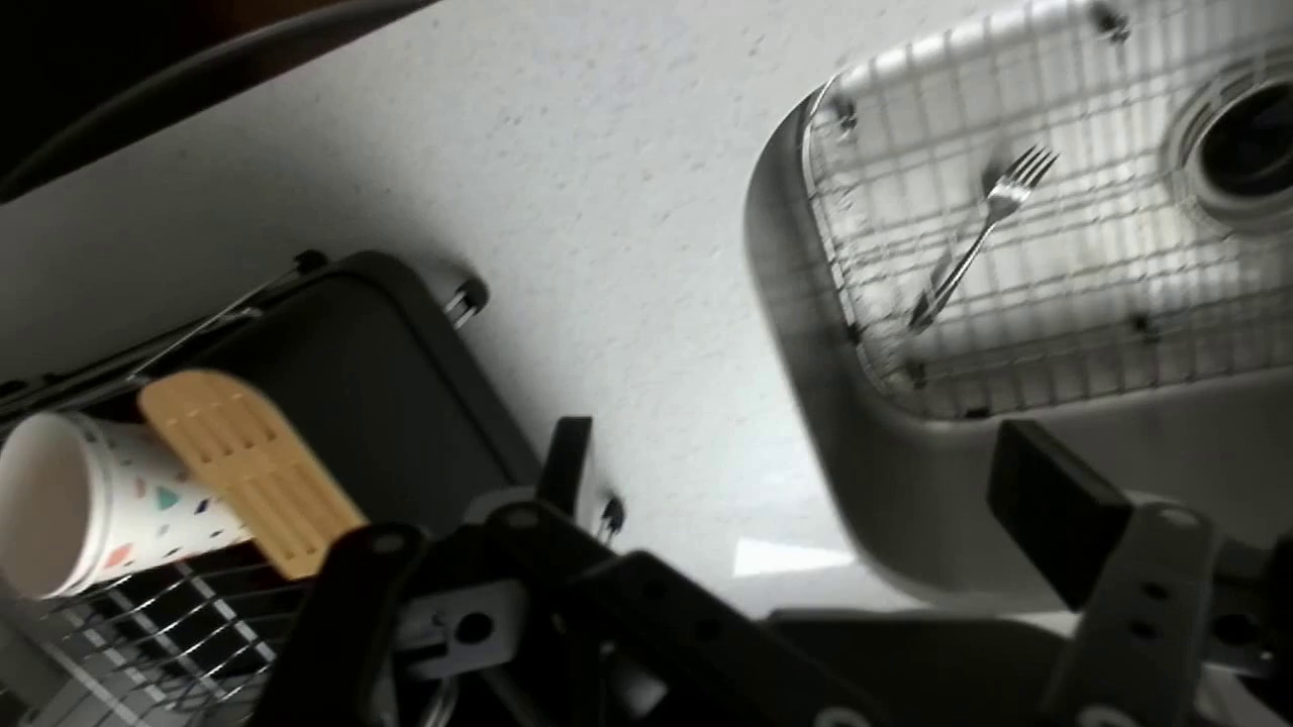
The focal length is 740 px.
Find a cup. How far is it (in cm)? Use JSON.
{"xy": [109, 513], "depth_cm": 33.0}
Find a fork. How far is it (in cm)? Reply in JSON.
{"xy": [1021, 178], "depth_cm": 55.4}
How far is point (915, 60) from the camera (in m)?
0.538
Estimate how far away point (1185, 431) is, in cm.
58.6
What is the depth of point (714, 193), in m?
0.404
